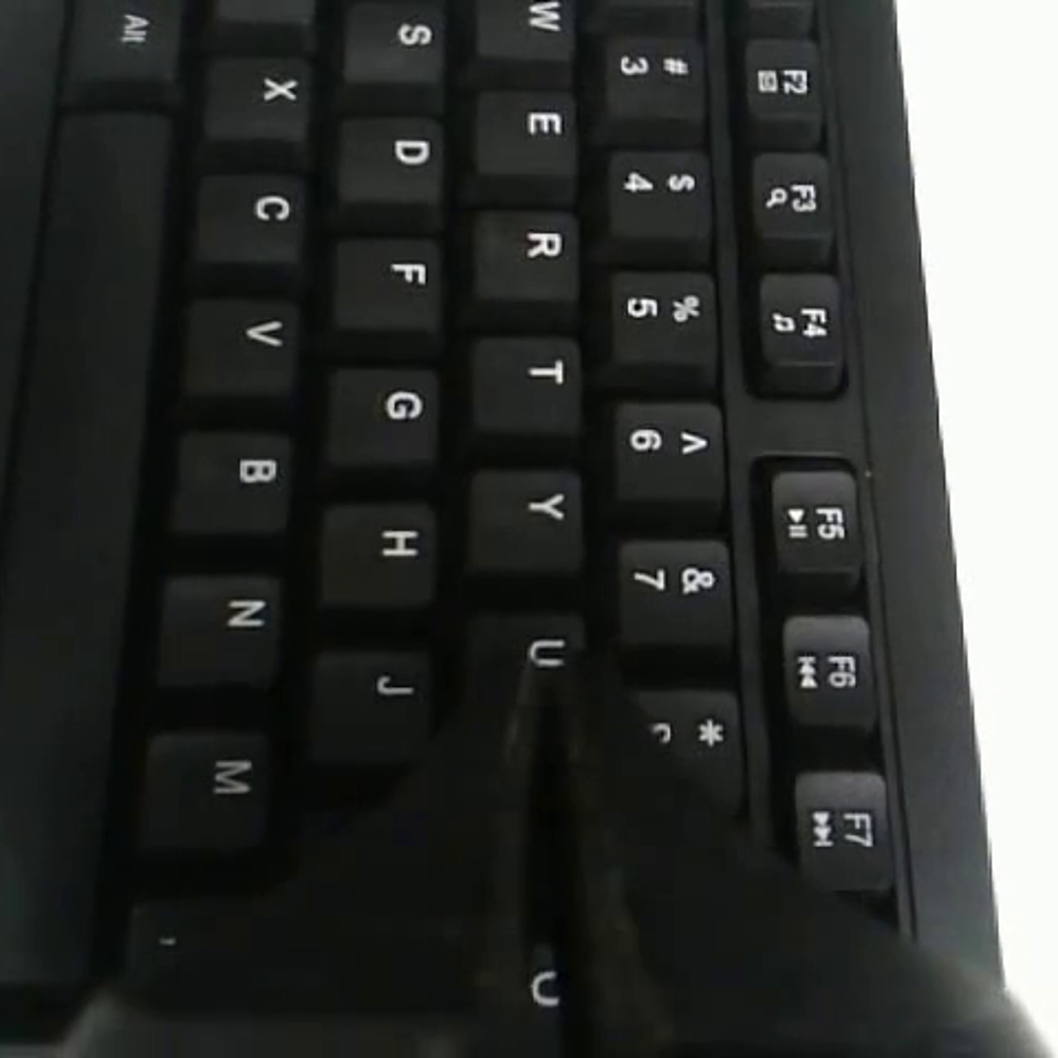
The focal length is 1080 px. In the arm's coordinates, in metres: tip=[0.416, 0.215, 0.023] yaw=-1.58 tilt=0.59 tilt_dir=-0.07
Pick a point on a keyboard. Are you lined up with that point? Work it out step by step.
Keyboard: pixel (373, 358)
Where the gripper would land: (538, 784)
Gap right in the picture: about -0.024 m
Gap up in the picture: about 0.055 m
Picture right, in the arm's axes = (cos(yaw), sin(yaw)) = (cos(-1.58), sin(-1.58)) = (-0.009, -1.000)
Picture up, in the arm's axes = (-sin(yaw), cos(yaw)) = (1.000, -0.009)
Move = gap right * picture right + gap up * picture up = -0.024 * (-0.009, -1.000) + 0.055 * (1.000, -0.009) = (0.055, 0.024) m
Goal = tip + move = (0.416, 0.215) + (0.055, 0.024) = (0.471, 0.239) m
Distance to move = sqrt(0.055^2 + 0.024^2) = 0.060 m
Lined up (within 0.02 m)? 0.060 >= 0.02, so no
